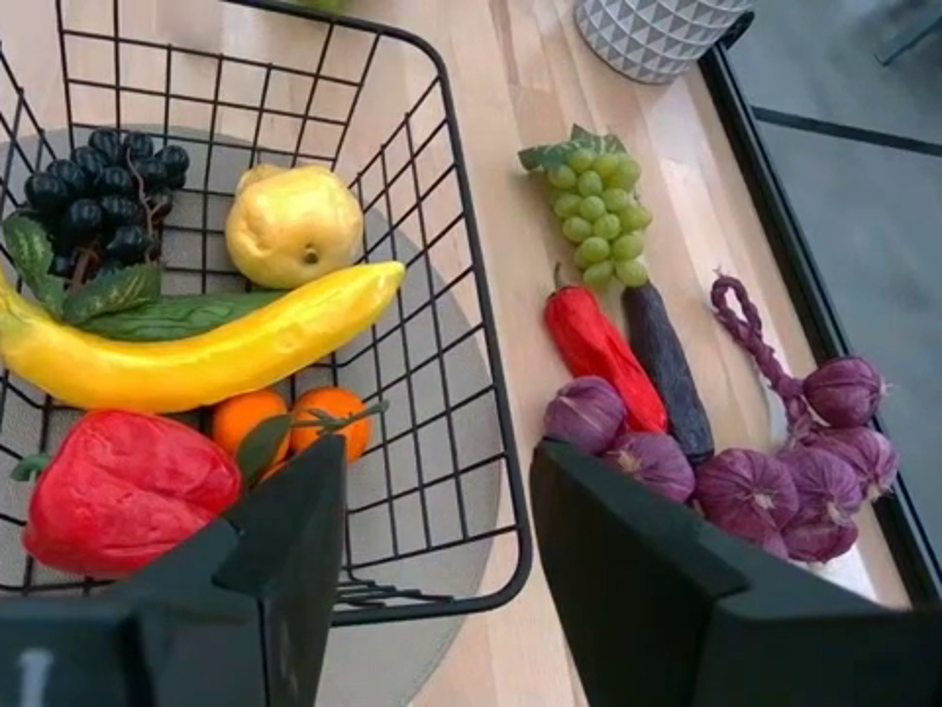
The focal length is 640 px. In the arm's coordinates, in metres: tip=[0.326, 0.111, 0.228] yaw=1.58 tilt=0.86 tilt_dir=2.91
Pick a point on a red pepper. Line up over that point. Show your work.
Red pepper: pixel (140, 480)
Going straight down, the gripper lands at: (269, 596)
Offset right in the image ~ -0.064 m
Offset up in the image ~ 0.035 m
Image right, in the arm's axes = (cos(yaw), sin(yaw)) = (cos(1.58), sin(1.58)) = (-0.009, 1.000)
Image up, in the arm's axes = (-sin(yaw), cos(yaw)) = (-1.000, -0.009)
Move = offset right * image right + offset up * image up = -0.064 * (-0.009, 1.000) + 0.035 * (-1.000, -0.009) = (-0.034, -0.064) m
Goal = tip + move = (0.326, 0.111) + (-0.034, -0.064) = (0.292, 0.047) m
Length of the move = sqrt((-0.034)**2 + (-0.064)**2) = 0.072 m
Lined up before moving (within 0.02 m)? 0.072 >= 0.02, so no
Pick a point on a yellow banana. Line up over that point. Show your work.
Yellow banana: pixel (167, 376)
Going straight down, the gripper lands at: (269, 596)
Offset right in the image ~ -0.059 m
Offset up in the image ~ 0.079 m
Image right, in the arm's axes = (cos(yaw), sin(yaw)) = (cos(1.58), sin(1.58)) = (-0.009, 1.000)
Image up, in the arm's axes = (-sin(yaw), cos(yaw)) = (-1.000, -0.009)
Move = offset right * image right + offset up * image up = -0.059 * (-0.009, 1.000) + 0.079 * (-1.000, -0.009) = (-0.078, -0.060) m
Goal = tip + move = (0.326, 0.111) + (-0.078, -0.060) = (0.248, 0.051) m
Length of the move = sqrt((-0.078)**2 + (-0.060)**2) = 0.098 m
Lined up before moving (within 0.02 m)? 0.098 >= 0.02, so no
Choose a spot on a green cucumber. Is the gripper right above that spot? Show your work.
Green cucumber: pixel (175, 317)
Going straight down, the gripper lands at: (269, 596)
Offset right in the image ~ -0.061 m
Offset up in the image ~ 0.116 m
Image right, in the arm's axes = (cos(yaw), sin(yaw)) = (cos(1.58), sin(1.58)) = (-0.009, 1.000)
Image up, in the arm's axes = (-sin(yaw), cos(yaw)) = (-1.000, -0.009)
Move = offset right * image right + offset up * image up = -0.061 * (-0.009, 1.000) + 0.116 * (-1.000, -0.009) = (-0.115, -0.062) m
Goal = tip + move = (0.326, 0.111) + (-0.115, -0.062) = (0.211, 0.049) m
Length of the move = sqrt((-0.115)**2 + (-0.062)**2) = 0.131 m
Lined up (within 0.02 m)? 0.131 >= 0.02, so no
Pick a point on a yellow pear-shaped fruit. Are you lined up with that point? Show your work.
Yellow pear-shaped fruit: pixel (293, 222)
Going straight down, the gripper lands at: (269, 596)
Offset right in the image ~ -0.010 m (measured parallel to the ground, though from here the point appears right of the landing spot)
Offset up in the image ~ 0.178 m
Image right, in the arm's axes = (cos(yaw), sin(yaw)) = (cos(1.58), sin(1.58)) = (-0.009, 1.000)
Image up, in the arm's axes = (-sin(yaw), cos(yaw)) = (-1.000, -0.009)
Move = offset right * image right + offset up * image up = -0.010 * (-0.009, 1.000) + 0.178 * (-1.000, -0.009) = (-0.178, -0.012) m
Goal = tip + move = (0.326, 0.111) + (-0.178, -0.012) = (0.148, 0.099) m
Length of the move = sqrt((-0.178)**2 + (-0.012)**2) = 0.178 m
Lined up (within 0.02 m)? 0.178 >= 0.02, so no
